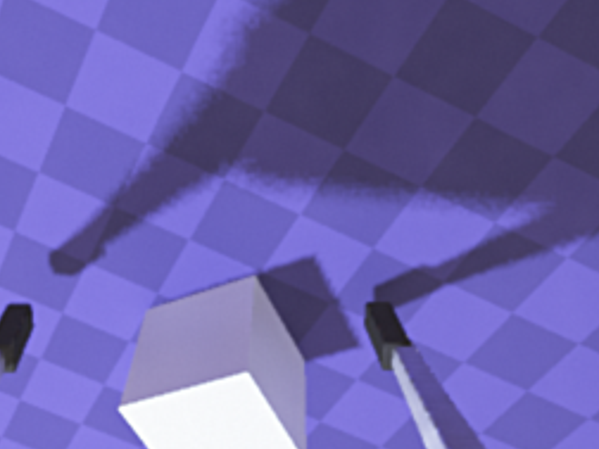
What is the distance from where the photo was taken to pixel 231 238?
0.174 meters

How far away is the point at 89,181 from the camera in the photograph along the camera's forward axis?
0.538 feet

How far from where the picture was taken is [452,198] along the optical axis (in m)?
0.168

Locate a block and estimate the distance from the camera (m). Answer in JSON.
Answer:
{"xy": [217, 388], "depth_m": 0.157}

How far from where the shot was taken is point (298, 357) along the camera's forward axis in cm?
19.5

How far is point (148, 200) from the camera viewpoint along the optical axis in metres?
0.167

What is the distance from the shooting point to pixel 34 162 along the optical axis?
16.1 centimetres

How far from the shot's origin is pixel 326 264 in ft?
0.588

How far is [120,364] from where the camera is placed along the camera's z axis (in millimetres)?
201
